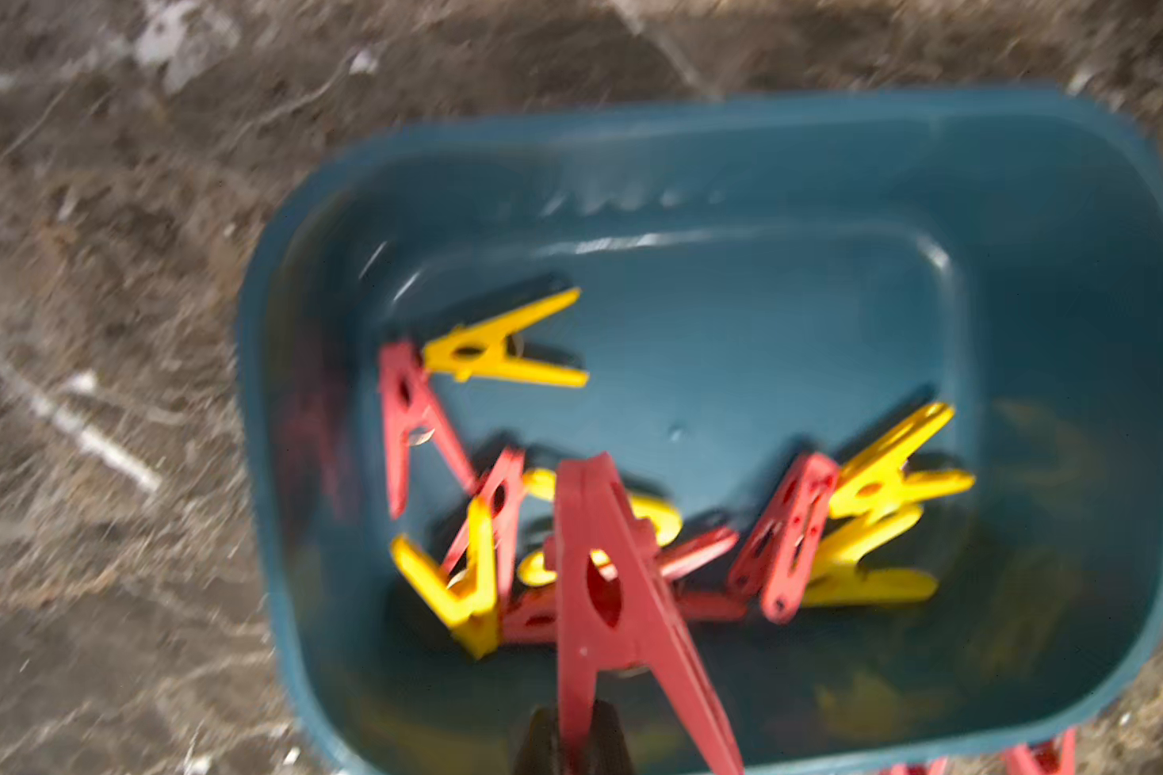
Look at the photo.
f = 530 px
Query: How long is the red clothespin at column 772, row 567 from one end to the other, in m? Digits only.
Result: 0.053
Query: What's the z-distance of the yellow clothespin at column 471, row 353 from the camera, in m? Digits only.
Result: 0.183
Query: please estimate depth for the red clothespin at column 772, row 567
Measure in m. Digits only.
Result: 0.182
